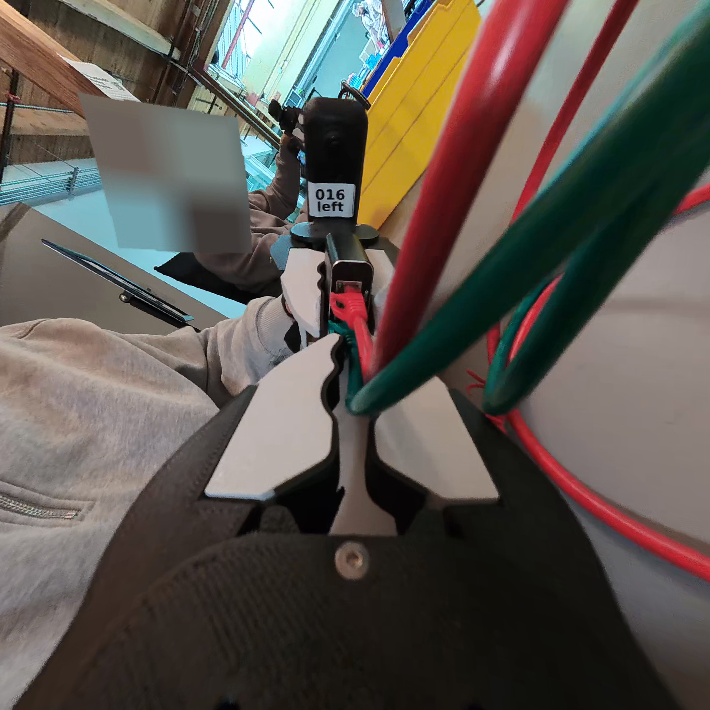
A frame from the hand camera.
Please tell me the depth of the point at (253, 48) as seen from the camera. (in cm) Roughly is fine.

495 cm

Looking at this photo, is the point at (673, 620) farther from the camera than the point at (377, 235)? True or false?

false

please estimate depth for the point at (642, 36)
(in cm) Roughly is fine.

20 cm

delta depth the point at (18, 502) vs the point at (709, 354), in cm? Roughly is fine.

11 cm

